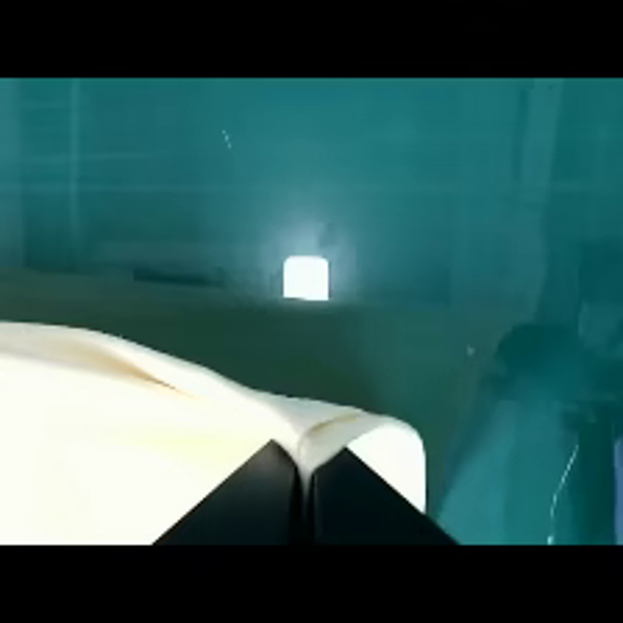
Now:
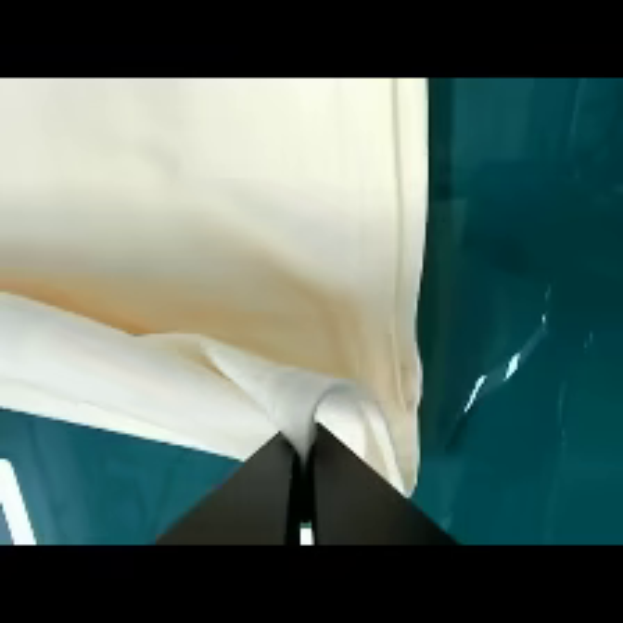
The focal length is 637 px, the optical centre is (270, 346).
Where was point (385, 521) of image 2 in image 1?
on the gripper
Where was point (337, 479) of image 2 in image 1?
on the gripper
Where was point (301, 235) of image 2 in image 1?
out of view
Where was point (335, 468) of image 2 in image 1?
on the gripper
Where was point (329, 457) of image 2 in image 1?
on the gripper
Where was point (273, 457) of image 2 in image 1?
on the gripper
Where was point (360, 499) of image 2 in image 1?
on the gripper
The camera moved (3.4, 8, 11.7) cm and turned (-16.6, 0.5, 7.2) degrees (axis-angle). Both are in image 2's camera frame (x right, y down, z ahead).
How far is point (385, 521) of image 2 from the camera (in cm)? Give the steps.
In image 1: it moves with the camera, so can't triangulate
Depth by eye ≈ 11.1 cm
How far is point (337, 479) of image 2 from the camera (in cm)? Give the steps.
In image 1: it moves with the camera, so can't triangulate
Depth by eye ≈ 13.0 cm
